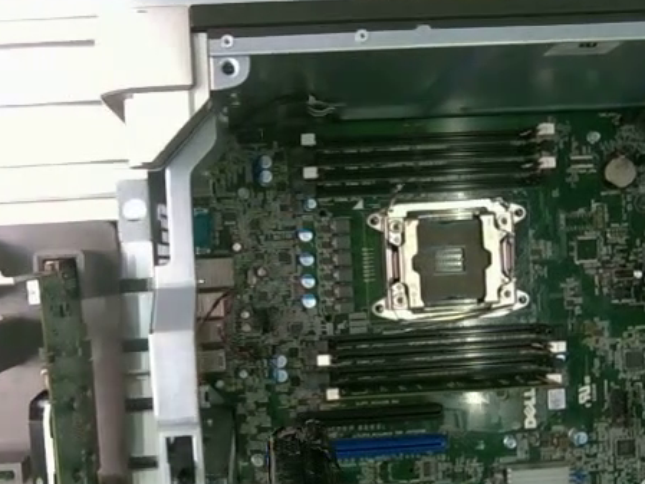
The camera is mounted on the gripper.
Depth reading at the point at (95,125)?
roughly 36.8 cm
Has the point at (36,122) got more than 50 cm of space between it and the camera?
no
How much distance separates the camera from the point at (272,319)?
roughly 35.5 cm
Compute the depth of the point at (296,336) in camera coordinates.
roughly 35.7 cm
